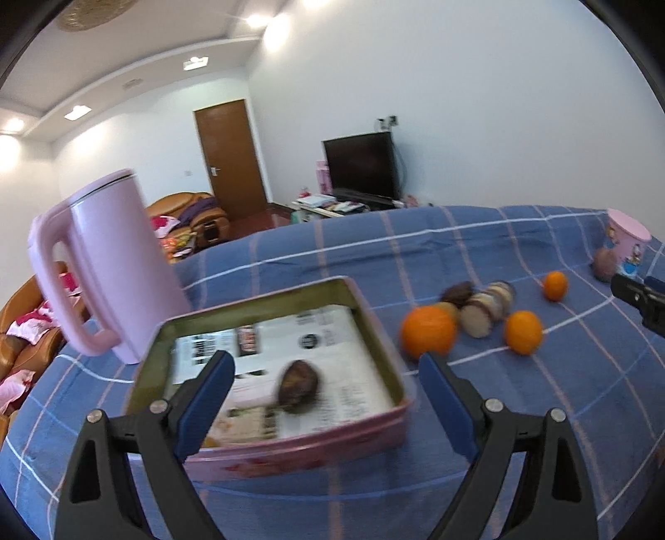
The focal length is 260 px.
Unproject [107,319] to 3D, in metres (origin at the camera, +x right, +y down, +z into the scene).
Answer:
(-0.244, 0.039, 0.207)

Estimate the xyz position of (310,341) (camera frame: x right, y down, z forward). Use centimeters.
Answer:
(-1.4, 5.4, 23.5)

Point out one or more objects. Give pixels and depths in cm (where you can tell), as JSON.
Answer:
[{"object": "pink tin tray", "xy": [376, 337], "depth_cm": 16.9}, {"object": "dark brown fruit", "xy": [298, 385], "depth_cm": 16.2}, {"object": "tall pink kettle", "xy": [104, 266]}]

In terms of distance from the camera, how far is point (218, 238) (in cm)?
293.2

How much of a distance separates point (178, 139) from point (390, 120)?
3.372 m

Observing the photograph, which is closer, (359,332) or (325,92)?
(359,332)

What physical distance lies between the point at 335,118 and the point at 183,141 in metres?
2.718

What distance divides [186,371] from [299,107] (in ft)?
9.252

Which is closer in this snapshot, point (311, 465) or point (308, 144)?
point (311, 465)

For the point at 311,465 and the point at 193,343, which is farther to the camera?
the point at 193,343

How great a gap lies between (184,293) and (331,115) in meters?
2.127

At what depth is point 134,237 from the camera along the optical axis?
0.221m

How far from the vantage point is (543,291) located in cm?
22.2

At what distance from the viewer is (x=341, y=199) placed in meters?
1.984

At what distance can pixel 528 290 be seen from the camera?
23.0 cm

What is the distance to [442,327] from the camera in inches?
7.05

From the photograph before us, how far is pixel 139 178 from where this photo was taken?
2.880 meters

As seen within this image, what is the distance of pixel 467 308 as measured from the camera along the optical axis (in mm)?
198
